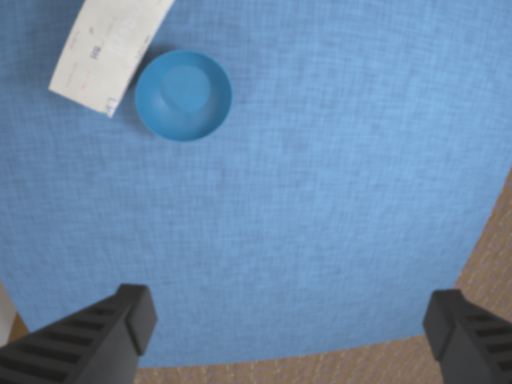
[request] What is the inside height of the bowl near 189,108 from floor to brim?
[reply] ~1.4 inches
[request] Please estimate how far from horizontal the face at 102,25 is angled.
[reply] ~0°
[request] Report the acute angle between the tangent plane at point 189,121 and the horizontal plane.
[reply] ~41°
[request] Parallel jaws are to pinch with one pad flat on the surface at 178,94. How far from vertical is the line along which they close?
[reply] ~0°
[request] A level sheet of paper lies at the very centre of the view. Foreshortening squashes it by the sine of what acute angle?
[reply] ~56°
